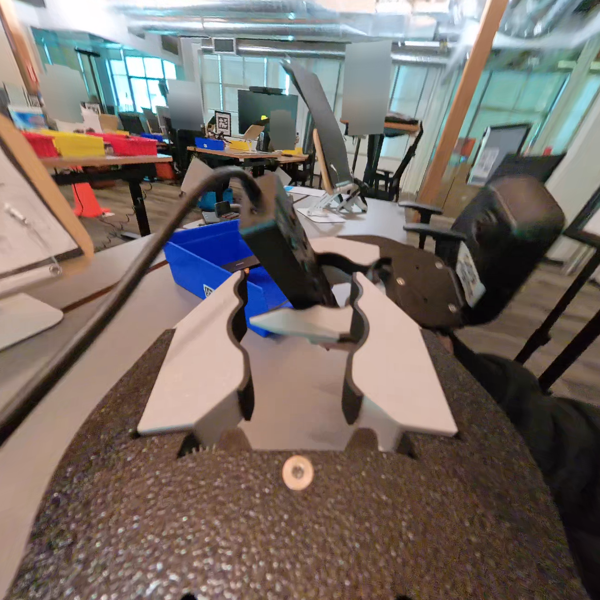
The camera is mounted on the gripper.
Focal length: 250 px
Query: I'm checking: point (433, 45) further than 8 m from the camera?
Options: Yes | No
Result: No
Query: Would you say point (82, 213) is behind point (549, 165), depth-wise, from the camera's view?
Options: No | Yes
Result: Yes
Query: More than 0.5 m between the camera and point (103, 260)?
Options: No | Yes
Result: Yes
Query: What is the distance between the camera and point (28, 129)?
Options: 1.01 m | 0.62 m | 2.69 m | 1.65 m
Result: 1.65 m
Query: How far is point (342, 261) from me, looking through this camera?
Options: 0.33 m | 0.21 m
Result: 0.21 m
